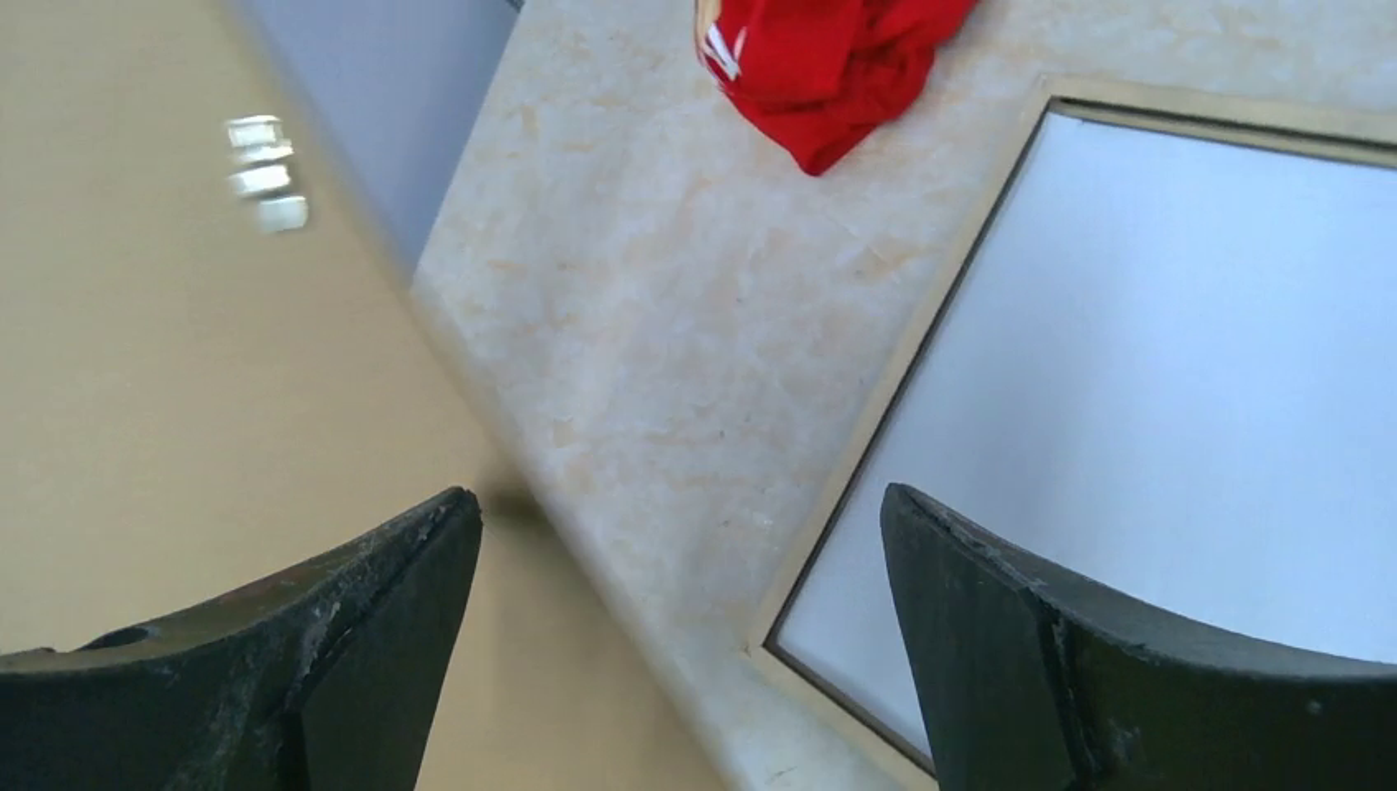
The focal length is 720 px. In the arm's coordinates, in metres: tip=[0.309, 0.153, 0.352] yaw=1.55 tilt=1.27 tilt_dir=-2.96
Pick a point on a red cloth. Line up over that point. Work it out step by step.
Red cloth: pixel (831, 58)
Spot straight below the gripper: (994, 598)
Offset right in the image ≈ -0.042 m
Offset up in the image ≈ 0.356 m
Image right, in the arm's axes = (cos(yaw), sin(yaw)) = (cos(1.55), sin(1.55)) = (0.021, 1.000)
Image up, in the arm's axes = (-sin(yaw), cos(yaw)) = (-1.000, 0.021)
Move = offset right × image right + offset up × image up = -0.042 × (0.021, 1.000) + 0.356 × (-1.000, 0.021) = (-0.357, -0.035) m
Target = tip + move = (0.309, 0.153) + (-0.357, -0.035) = (-0.048, 0.118) m
Length of the move = √((-0.357)² + (-0.035)²) = 0.359 m
Lined up before the move (within 0.02 m)? 0.359 ≥ 0.02, so no
